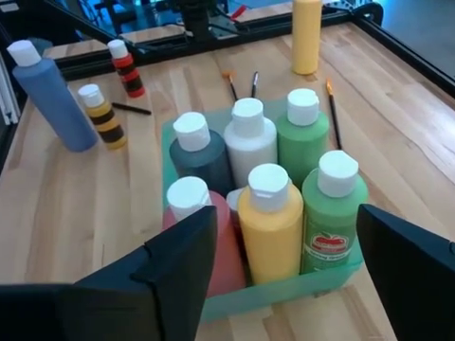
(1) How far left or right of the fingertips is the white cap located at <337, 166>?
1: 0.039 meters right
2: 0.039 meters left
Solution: 1
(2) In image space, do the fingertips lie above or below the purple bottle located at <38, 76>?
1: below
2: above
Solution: 1
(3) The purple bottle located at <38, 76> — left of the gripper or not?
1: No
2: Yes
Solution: 2
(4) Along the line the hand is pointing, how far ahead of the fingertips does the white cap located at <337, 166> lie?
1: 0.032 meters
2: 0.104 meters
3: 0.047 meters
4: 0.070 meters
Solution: 2
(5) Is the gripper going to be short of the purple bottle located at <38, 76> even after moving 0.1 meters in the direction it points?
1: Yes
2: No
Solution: 1
